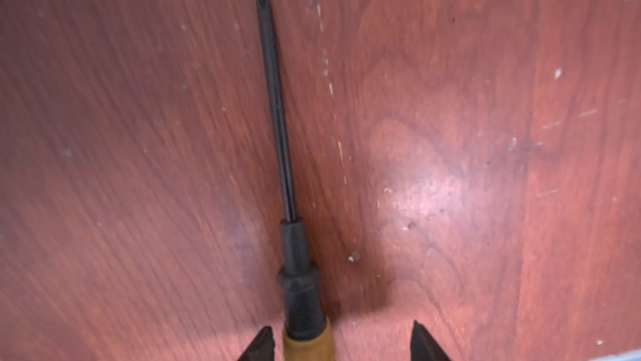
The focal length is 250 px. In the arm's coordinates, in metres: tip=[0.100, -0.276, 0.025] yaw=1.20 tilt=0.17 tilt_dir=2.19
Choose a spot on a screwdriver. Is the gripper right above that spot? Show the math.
Screwdriver: pixel (309, 350)
Where the gripper would land: (342, 301)
Gap right in the picture ≈ -0.015 m
Gap up in the picture ≈ -0.007 m
Picture right, in the arm's axes = (cos(yaw), sin(yaw)) = (cos(1.20), sin(1.20)) = (0.362, 0.932)
Picture up, in the arm's axes = (-sin(yaw), cos(yaw)) = (-0.932, 0.362)
Move = gap right * picture right + gap up * picture up = -0.015 * (0.362, 0.932) + (-0.007) * (-0.932, 0.362) = (0.001, -0.017) m
Target = tip + move = (0.100, -0.276) + (0.001, -0.017) = (0.101, -0.293) m
Length of the move = sqrt(0.001^2 + (-0.017)^2) = 0.017 m
Lined up (within 0.02 m)? 0.017 < 0.02, so yes
